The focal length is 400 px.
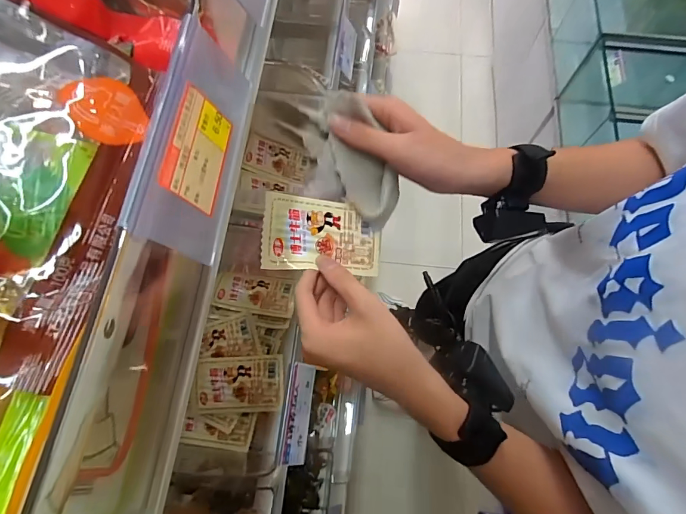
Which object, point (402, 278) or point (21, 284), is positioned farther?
point (402, 278)

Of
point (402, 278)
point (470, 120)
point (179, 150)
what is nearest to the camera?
point (179, 150)

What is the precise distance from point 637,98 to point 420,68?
113.3 centimetres

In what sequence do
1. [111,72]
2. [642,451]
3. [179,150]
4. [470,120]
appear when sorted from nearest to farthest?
1. [179,150]
2. [111,72]
3. [642,451]
4. [470,120]

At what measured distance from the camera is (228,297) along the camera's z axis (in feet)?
1.743

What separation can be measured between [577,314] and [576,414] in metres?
0.088

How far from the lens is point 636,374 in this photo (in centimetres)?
26.6

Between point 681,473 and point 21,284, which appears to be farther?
point 681,473

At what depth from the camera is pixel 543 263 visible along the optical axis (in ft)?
1.594

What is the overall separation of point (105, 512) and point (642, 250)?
370 millimetres

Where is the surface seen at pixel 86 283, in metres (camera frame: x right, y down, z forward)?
(-0.094, 0.010, 0.145)

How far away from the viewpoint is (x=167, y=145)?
156 mm

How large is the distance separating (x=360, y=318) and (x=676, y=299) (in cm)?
21.0

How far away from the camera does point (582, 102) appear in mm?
1178

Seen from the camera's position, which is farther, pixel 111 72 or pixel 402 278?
pixel 402 278

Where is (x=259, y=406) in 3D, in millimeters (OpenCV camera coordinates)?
(-102, 184, 487)

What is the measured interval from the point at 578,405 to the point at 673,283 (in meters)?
0.121

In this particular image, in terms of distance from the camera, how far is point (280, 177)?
0.605m

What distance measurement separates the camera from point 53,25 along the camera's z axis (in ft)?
0.555

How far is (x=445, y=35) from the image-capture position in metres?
2.078

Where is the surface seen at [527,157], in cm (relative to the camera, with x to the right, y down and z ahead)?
(17.0, -9.2, 36.6)

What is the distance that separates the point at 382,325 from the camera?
0.320 m

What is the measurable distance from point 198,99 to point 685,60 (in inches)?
55.61
